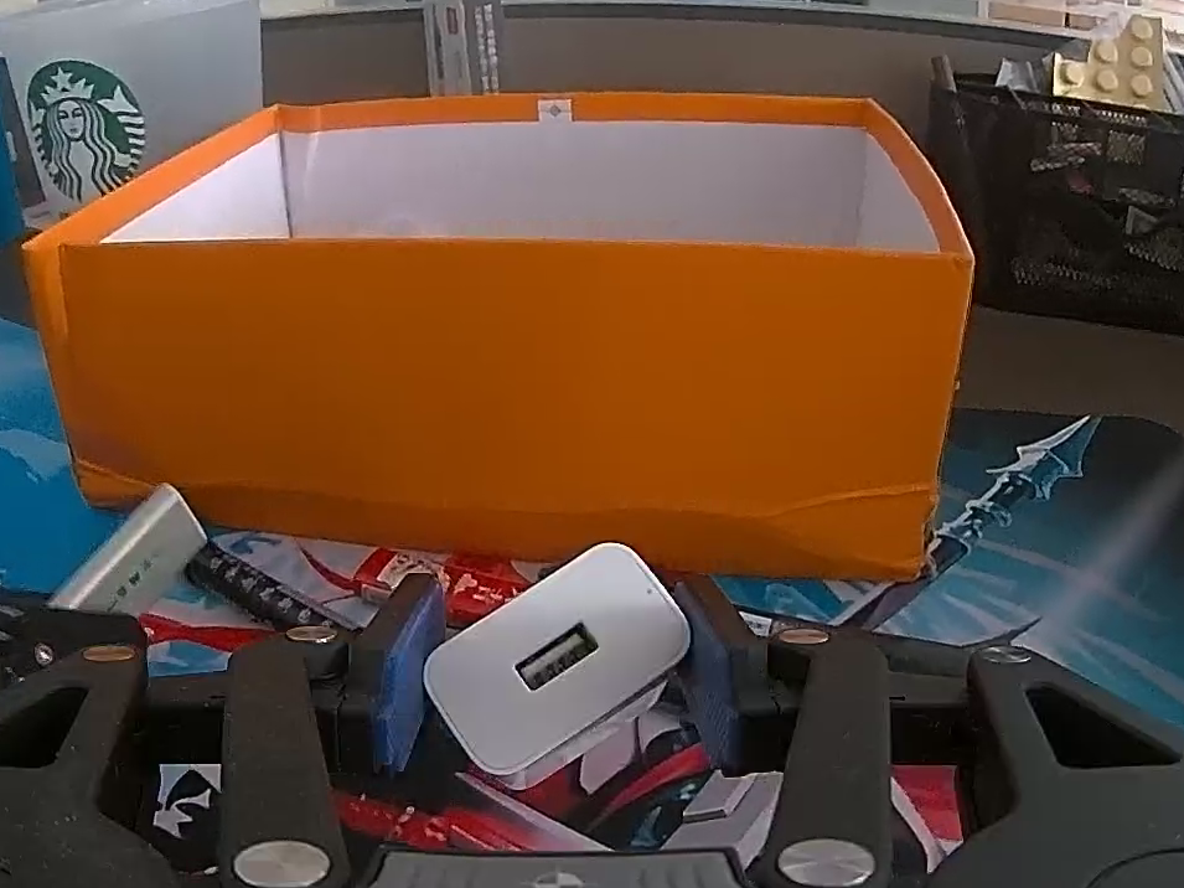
If the logo cup were pushed sideways toward the image's middle, would it go left or right?
Right
Is the claim 'the logo cup is nearer the camera than the white charger' true?
No
Scanning the photo from the right edge inward, does the white charger show up earlier than the logo cup?
Yes
If something moved straight from the lens to each object at the same pace, which trip, to the white charger or the logo cup, would be slower?
The logo cup
